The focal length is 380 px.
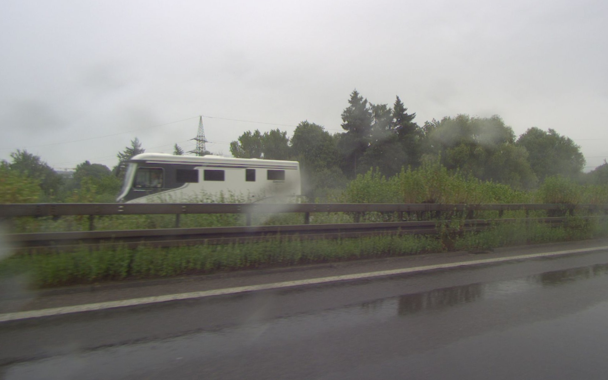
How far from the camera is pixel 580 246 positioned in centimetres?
1019

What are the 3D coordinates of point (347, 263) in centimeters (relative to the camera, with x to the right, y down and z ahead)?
(90, 145, 772)

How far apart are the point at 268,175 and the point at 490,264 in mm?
13073

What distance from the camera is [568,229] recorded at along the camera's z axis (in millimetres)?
12132

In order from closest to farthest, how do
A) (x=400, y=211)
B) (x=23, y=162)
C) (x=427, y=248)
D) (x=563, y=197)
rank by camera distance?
(x=427, y=248) → (x=400, y=211) → (x=563, y=197) → (x=23, y=162)

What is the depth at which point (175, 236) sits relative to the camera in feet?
22.0

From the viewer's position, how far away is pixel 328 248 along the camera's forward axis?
7.73m

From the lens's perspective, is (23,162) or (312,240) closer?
(312,240)

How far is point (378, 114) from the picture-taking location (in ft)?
218

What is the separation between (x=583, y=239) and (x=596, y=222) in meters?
2.29

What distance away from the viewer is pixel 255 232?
24.0 ft

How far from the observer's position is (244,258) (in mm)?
7115

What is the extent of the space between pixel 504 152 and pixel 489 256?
51770mm

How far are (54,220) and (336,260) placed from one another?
5.22 m

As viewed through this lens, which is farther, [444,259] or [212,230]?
[444,259]

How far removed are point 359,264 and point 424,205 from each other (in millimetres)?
2897

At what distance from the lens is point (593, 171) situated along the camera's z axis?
196 ft

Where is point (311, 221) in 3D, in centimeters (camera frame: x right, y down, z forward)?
(19, 71, 899)

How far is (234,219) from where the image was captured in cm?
814

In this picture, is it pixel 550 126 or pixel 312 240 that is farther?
pixel 550 126

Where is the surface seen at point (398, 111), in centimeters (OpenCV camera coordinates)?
(1604, -1272, 6362)

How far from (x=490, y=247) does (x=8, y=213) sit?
10184 mm

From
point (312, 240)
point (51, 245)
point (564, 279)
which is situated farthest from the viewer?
point (564, 279)
